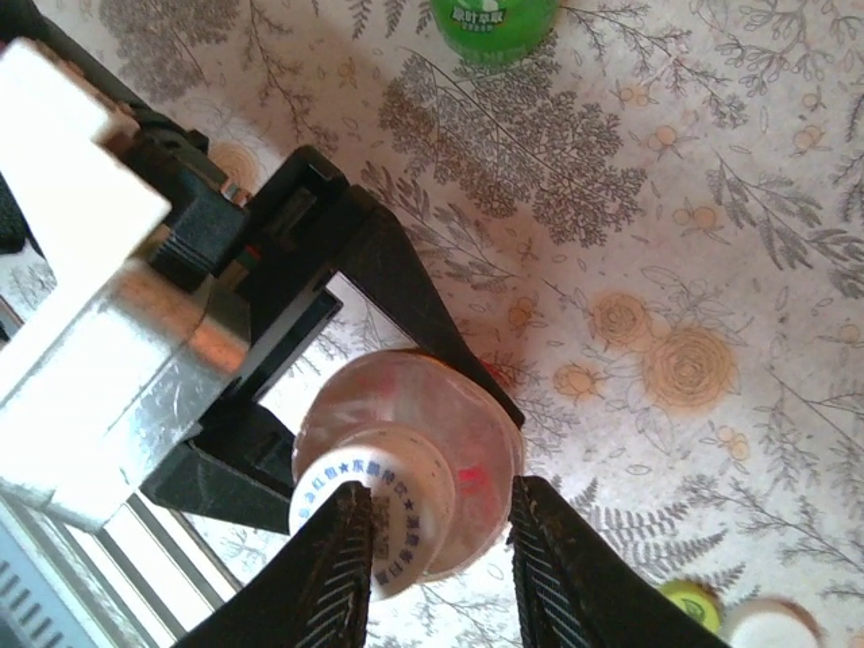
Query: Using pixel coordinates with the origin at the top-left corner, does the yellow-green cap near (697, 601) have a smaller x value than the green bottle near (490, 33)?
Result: no
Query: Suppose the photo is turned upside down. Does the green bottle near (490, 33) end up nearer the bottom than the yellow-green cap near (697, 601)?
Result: yes
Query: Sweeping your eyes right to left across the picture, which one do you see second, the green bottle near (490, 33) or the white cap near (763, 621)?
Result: the green bottle
